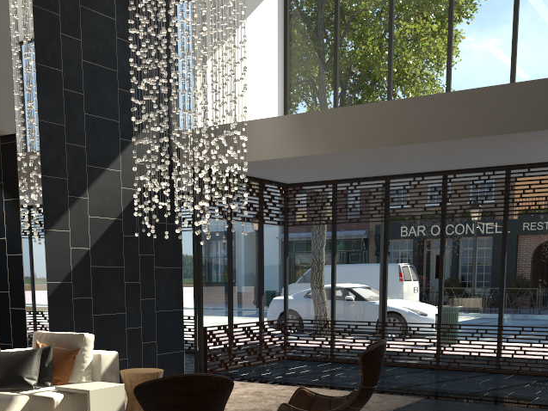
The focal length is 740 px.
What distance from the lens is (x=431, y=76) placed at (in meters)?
11.2

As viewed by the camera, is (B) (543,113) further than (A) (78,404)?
Yes

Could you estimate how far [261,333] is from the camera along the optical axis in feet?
37.2

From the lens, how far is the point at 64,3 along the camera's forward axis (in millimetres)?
8650

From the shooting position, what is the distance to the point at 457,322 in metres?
10.6

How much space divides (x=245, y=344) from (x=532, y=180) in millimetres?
4534

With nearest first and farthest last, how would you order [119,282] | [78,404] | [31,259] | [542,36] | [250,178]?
[78,404] → [31,259] → [119,282] → [542,36] → [250,178]

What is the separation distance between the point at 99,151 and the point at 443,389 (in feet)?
16.0

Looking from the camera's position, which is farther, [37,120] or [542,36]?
[542,36]

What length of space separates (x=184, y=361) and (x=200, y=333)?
479 millimetres

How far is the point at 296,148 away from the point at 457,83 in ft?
9.23

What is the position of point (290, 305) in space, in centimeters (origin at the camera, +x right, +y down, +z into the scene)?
(27, 159, 1210)

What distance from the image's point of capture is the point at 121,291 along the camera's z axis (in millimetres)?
8984

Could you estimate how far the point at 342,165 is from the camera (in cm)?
1032

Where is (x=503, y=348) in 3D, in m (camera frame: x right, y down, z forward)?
(3.17, 1.93, 10.16)

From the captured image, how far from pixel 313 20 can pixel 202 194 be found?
11.7ft

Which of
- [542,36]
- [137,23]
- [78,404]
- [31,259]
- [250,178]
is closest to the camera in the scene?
[78,404]

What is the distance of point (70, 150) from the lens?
8505 millimetres

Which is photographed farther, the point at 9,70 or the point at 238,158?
the point at 238,158

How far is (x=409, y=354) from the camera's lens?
35.9 feet

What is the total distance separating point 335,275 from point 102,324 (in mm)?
4285

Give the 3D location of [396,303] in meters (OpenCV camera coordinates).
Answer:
(1.83, 1.43, 11.14)

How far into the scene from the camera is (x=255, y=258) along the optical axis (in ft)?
37.8
